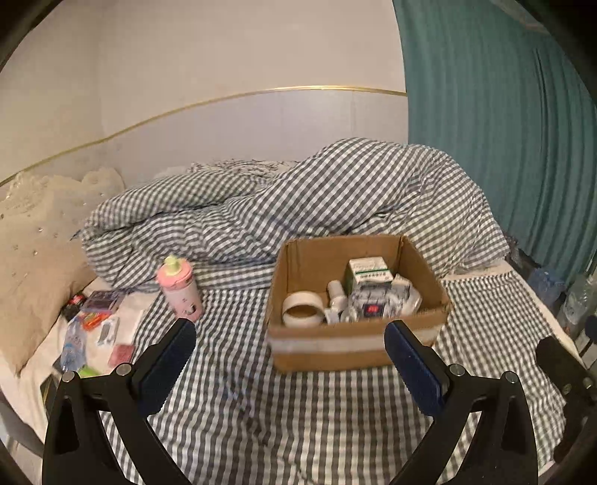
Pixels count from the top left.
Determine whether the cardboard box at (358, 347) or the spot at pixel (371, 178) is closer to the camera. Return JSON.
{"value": "cardboard box at (358, 347)"}
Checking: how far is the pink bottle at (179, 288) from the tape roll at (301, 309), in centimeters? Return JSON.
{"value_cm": 26.2}
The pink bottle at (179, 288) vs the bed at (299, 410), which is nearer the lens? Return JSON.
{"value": "bed"}
